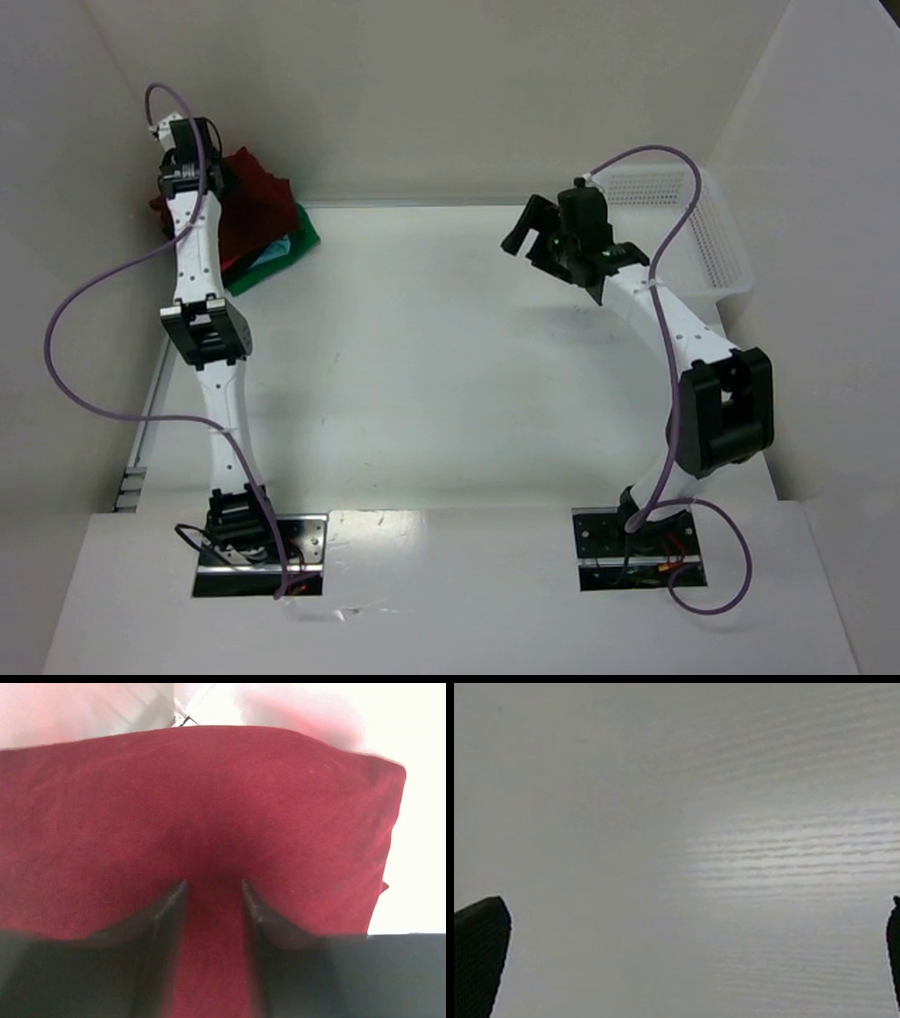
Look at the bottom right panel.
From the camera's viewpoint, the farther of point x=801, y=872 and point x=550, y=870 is point x=550, y=870.
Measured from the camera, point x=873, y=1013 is 31.8 centimeters away.
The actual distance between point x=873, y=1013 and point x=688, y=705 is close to 18.9 centimeters.
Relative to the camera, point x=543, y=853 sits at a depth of 43.7 centimeters.
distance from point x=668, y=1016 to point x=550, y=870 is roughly 12.3 centimeters
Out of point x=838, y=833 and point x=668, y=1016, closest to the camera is point x=838, y=833.
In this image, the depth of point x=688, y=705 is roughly 36.6 centimeters.
